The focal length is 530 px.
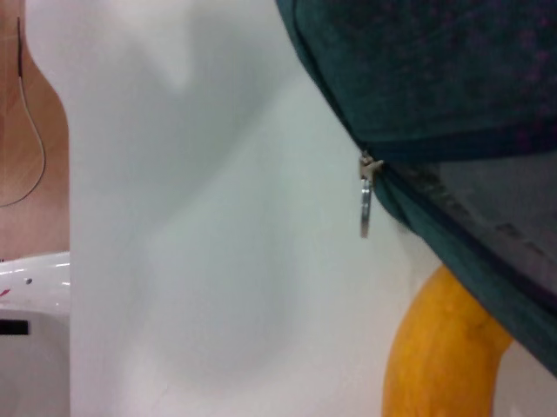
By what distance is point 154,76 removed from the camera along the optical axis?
267mm

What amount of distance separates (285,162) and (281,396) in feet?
0.340

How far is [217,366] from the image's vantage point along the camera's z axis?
0.229m

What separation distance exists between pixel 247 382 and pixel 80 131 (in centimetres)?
14.7

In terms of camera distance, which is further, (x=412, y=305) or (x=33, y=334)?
(x=33, y=334)

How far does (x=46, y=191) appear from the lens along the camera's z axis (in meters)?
1.195

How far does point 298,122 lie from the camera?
0.252 metres

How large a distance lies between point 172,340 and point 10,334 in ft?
1.653

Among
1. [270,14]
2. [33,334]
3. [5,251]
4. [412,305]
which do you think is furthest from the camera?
[5,251]

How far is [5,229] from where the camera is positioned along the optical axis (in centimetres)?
119.6

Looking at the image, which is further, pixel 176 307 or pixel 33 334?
pixel 33 334

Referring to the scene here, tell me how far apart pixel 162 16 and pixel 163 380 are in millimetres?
179

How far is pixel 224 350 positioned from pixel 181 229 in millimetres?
58

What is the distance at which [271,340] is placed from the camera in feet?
0.750

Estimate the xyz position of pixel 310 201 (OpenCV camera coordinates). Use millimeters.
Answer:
(12, -4, 240)

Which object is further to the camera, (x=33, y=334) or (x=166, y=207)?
(x=33, y=334)

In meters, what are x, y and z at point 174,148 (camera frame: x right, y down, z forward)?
(-0.053, -0.030, 0.255)

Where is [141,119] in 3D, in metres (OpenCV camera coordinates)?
(-0.071, -0.045, 0.262)

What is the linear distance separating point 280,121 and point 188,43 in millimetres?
65

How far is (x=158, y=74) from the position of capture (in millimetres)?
267

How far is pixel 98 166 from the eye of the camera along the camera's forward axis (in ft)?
0.847

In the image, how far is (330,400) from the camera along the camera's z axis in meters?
0.220

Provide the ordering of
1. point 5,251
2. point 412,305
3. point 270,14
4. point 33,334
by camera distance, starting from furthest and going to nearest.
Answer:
point 5,251, point 33,334, point 270,14, point 412,305
